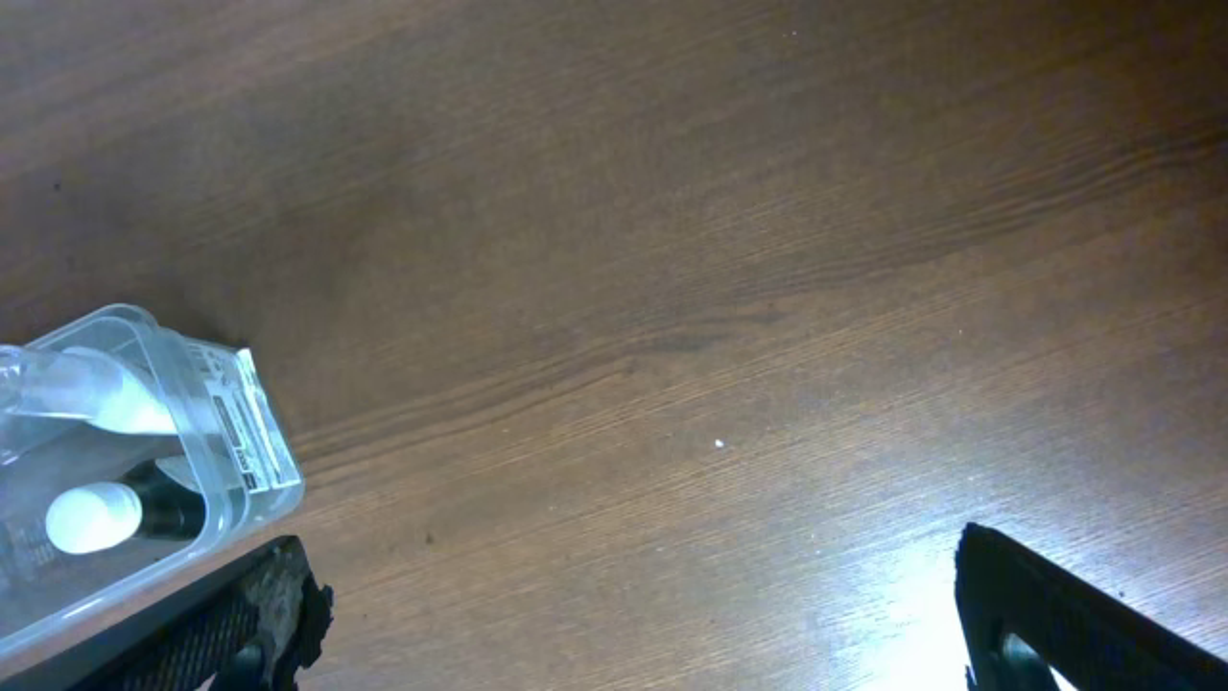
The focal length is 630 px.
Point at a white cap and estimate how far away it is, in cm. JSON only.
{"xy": [96, 509], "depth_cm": 28.3}
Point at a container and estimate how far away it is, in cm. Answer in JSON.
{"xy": [62, 453], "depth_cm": 40.5}
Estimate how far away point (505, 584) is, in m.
0.382
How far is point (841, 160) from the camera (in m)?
0.401
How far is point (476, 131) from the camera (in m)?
0.416
